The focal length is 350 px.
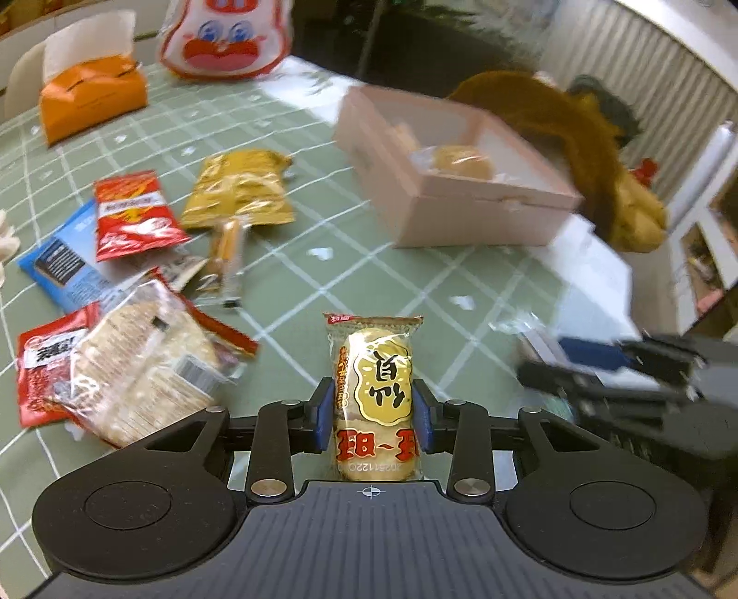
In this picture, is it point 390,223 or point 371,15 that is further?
point 371,15

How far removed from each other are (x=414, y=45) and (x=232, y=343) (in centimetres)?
224.6

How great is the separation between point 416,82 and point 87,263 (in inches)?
87.84

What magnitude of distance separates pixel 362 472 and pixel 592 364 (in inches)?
6.70

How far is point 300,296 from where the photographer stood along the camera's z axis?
21.4 centimetres

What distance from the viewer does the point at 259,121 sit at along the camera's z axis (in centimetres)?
35.1

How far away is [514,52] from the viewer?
54.20 inches

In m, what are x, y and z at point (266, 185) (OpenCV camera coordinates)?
(-0.078, -0.090, 0.241)

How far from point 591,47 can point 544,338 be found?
4.810 metres

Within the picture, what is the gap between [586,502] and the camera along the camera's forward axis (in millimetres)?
48

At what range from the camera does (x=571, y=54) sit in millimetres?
2897

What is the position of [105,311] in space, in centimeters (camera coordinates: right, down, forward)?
(-14.6, 0.4, 15.0)

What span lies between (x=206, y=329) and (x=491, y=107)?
0.772 metres

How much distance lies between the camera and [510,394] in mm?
209

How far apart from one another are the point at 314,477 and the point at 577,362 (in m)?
0.180

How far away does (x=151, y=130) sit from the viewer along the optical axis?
29.9 cm

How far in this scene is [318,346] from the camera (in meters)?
0.196

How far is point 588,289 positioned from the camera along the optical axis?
0.312 m

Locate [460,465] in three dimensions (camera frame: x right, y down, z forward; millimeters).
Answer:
(20, 36, 68)

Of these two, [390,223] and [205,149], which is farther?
[205,149]

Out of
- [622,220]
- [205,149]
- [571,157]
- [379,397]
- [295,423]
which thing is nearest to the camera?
[295,423]

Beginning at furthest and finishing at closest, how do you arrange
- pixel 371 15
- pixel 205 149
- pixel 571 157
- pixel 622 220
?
1. pixel 371 15
2. pixel 622 220
3. pixel 571 157
4. pixel 205 149

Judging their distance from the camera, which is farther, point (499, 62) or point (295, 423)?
point (499, 62)
